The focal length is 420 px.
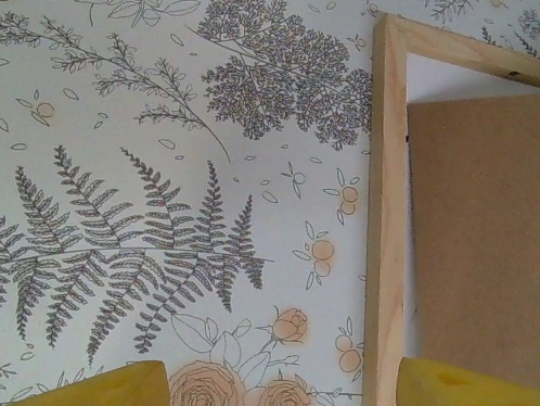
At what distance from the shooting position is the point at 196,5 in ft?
0.789

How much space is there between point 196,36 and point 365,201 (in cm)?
13.2

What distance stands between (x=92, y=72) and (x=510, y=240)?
234 millimetres

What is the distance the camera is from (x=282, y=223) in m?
0.228

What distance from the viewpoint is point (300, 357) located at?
215 mm

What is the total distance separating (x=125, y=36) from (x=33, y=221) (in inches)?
4.17

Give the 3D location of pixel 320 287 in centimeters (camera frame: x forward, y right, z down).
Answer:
(22.6, 2.7, 4.5)

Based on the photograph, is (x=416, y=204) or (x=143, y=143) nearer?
(x=143, y=143)

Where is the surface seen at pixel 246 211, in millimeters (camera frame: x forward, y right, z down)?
(223, -12, 4)

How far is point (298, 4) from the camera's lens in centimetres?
26.1

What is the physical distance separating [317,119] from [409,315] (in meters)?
0.124

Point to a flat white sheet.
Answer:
(434, 77)

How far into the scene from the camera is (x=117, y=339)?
0.193 meters

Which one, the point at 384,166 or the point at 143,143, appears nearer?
the point at 143,143

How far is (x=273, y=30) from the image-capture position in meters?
0.252

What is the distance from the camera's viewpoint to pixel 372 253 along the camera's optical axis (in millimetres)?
232

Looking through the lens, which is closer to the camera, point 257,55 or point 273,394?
point 273,394

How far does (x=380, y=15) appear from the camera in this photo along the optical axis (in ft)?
0.909
